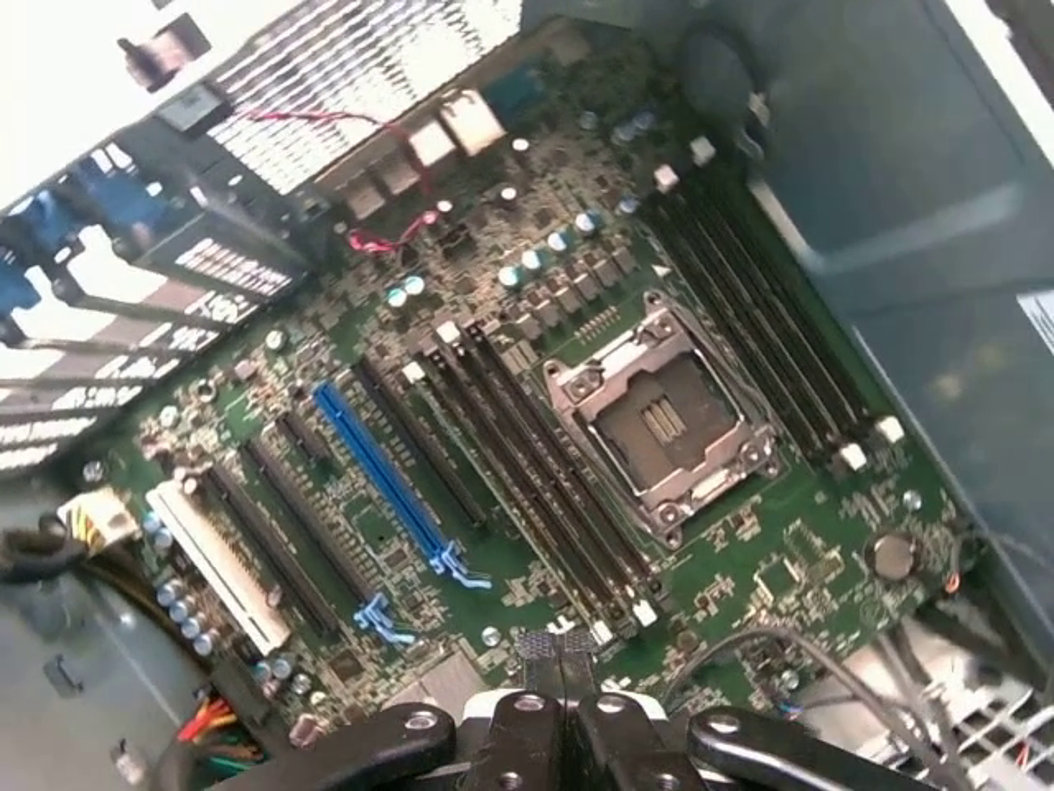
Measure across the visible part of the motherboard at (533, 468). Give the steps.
Physical size ≈ 31.1 cm
Edge pixels: (255, 681), (797, 267)
Size in the image = sqrt((797 - 255)^2 + (681 - 267)^2) = 682 px
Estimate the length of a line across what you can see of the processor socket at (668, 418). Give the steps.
Physical size ≈ 8.5 cm
Edge pixels: (613, 342), (722, 493)
Size in the image = sqrt((722 - 613)^2 + (493 - 342)^2) = 186 px
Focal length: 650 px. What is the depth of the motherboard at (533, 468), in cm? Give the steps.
Depth = focal length * physical size / size in the image = 650 * 31.1 / 682 = 29.6 cm
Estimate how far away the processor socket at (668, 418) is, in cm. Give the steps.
Depth = focal length * physical size / size in the image = 650 * 8.5 / 186 = 29.7 cm
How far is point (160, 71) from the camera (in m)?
0.140
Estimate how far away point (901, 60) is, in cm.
18.3
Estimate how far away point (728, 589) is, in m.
0.302
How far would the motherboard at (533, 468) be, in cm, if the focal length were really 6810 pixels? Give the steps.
Depth = focal length * physical size / size in the image = 6810 * 31.1 / 682 = 310.5 cm
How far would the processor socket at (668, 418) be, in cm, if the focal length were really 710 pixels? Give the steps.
Depth = focal length * physical size / size in the image = 710 * 8.5 / 186 = 32.4 cm
